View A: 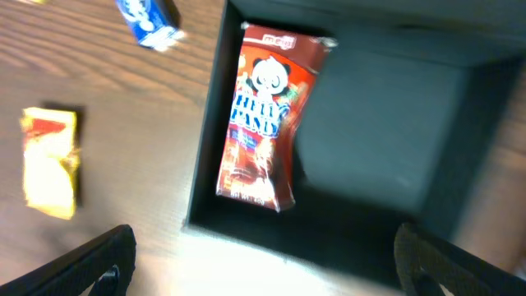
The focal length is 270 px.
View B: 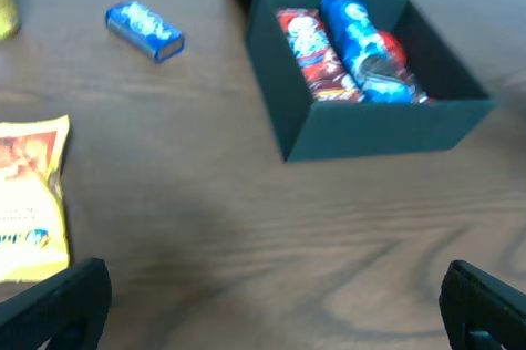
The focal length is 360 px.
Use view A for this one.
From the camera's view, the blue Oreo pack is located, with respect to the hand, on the left.
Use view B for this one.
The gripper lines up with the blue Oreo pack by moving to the left.
